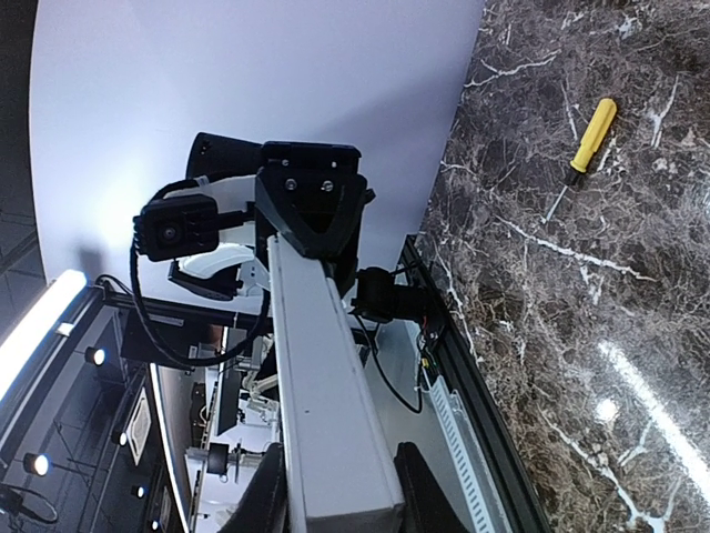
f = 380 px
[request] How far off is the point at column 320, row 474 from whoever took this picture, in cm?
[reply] It's roughly 7.3 cm from the lens.
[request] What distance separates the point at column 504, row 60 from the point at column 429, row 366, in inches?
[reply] My estimate is 20.7 in.
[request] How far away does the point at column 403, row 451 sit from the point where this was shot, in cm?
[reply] It's about 8.7 cm away.
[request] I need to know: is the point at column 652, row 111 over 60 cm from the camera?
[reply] nope
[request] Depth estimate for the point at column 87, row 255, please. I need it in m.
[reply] I'd say 0.792 m.
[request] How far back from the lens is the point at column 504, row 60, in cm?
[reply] I'd say 50.6 cm.
